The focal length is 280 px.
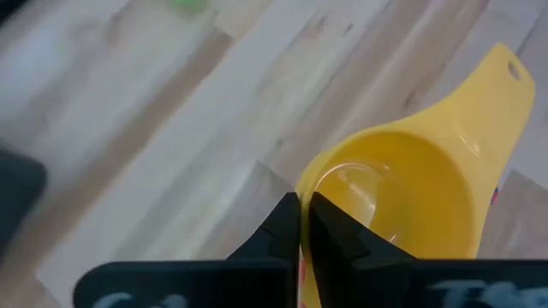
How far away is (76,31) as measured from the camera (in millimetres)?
285

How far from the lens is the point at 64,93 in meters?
0.265

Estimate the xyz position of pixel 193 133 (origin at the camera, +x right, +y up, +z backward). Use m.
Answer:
(-0.074, 0.022, -0.248)

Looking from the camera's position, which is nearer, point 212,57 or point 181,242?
point 181,242

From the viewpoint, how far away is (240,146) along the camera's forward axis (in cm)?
24.3

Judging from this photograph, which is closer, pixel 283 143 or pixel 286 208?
pixel 286 208

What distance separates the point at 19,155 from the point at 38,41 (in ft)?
0.404

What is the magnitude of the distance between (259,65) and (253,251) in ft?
0.749

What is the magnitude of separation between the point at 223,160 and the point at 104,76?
149mm

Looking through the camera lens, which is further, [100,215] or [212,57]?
[212,57]

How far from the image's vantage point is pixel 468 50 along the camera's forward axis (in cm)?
25.5

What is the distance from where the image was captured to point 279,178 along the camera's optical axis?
23.4 cm

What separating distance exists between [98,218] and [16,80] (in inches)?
6.72

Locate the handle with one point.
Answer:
(505, 77)

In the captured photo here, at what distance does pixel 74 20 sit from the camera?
0.288m

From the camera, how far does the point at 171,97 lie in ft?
0.848

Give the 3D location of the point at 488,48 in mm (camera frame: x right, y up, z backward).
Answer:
(197, 101, -254)

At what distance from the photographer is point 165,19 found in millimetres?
283
